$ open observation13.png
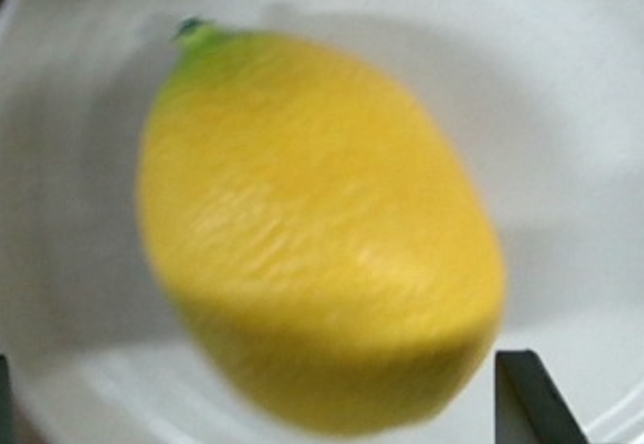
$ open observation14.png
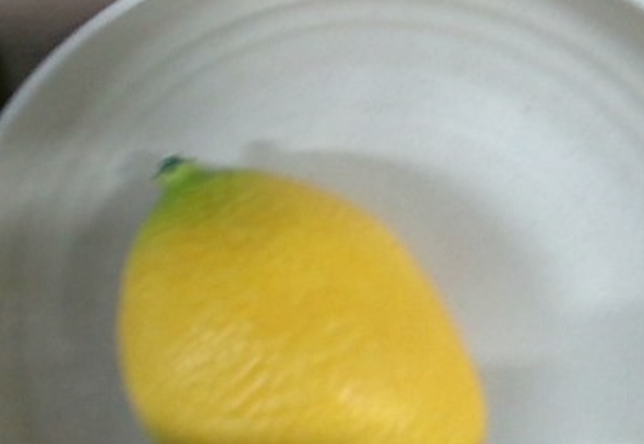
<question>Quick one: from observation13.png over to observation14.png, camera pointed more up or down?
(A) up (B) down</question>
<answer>A</answer>
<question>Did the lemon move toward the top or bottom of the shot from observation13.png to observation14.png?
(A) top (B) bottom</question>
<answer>B</answer>
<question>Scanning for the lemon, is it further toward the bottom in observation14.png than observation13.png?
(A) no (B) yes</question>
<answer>B</answer>
